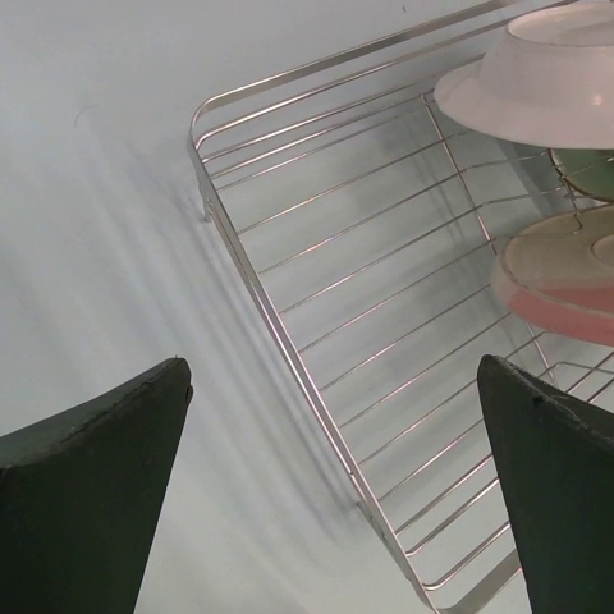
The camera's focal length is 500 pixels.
the white plate at (590, 77) left/right of gripper: Right
the white plate at (590, 77) ahead of fingertips along the tool axis: 21.5 centimeters
